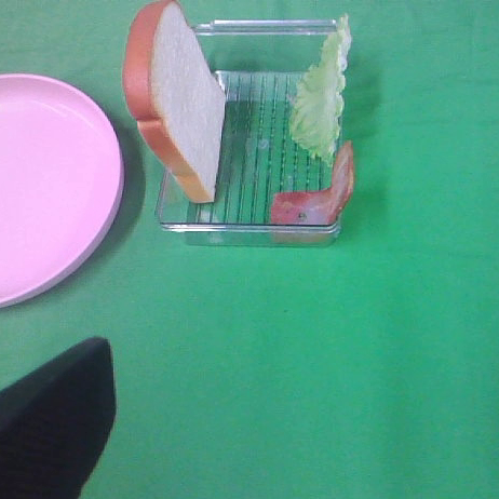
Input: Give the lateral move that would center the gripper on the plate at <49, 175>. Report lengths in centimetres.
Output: Left 21.6 cm
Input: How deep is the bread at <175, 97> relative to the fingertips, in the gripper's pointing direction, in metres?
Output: ~0.279 m
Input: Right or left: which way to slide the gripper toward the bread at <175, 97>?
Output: Left
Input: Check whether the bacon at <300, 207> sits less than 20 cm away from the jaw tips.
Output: No
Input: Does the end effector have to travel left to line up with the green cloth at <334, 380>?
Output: No
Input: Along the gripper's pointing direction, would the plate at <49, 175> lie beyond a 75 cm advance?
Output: No
